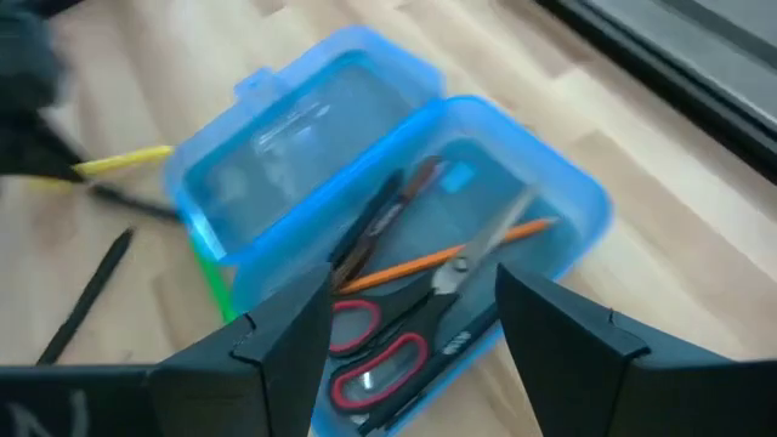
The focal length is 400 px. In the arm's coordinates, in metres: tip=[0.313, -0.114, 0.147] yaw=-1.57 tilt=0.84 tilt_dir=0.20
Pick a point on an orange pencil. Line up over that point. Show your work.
Orange pencil: pixel (413, 267)
Spot straight below the gripper: (455, 353)
Gap right in the image ~ -0.024 m
Gap up in the image ~ 0.056 m
Image right, in the arm's axes = (cos(yaw), sin(yaw)) = (cos(-1.57), sin(-1.57)) = (0.001, -1.000)
Image up, in the arm's axes = (-sin(yaw), cos(yaw)) = (1.000, 0.001)
Move = gap right * image right + gap up * image up = -0.024 * (0.001, -1.000) + 0.056 * (1.000, 0.001) = (0.056, 0.024) m
Goal = tip + move = (0.313, -0.114) + (0.056, 0.024) = (0.369, -0.090) m
Length of the move = sqrt(0.056**2 + 0.024**2) = 0.061 m
Already lined up (within 0.02 m)? 0.061 >= 0.02, so no
